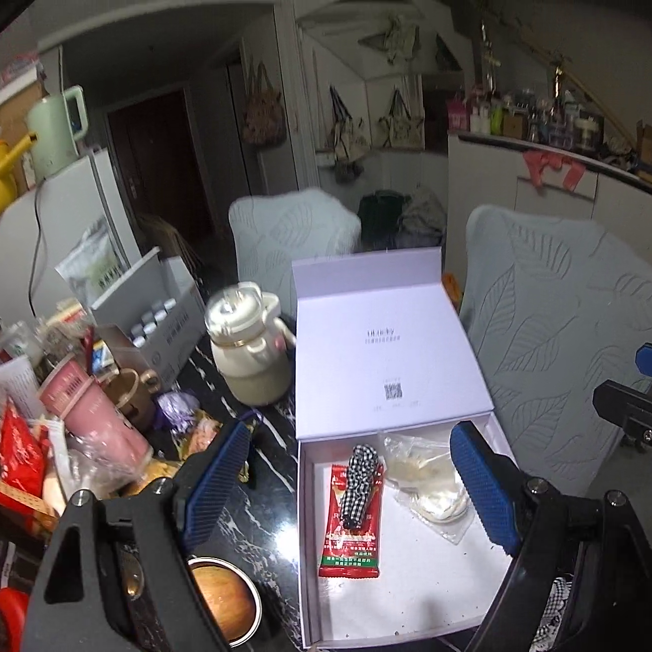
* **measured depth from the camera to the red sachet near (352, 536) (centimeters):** 26.6
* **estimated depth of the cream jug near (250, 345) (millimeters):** 357
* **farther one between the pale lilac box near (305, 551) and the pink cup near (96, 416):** pink cup
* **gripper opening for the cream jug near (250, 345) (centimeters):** 9.7
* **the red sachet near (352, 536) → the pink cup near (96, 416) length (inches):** 13.0
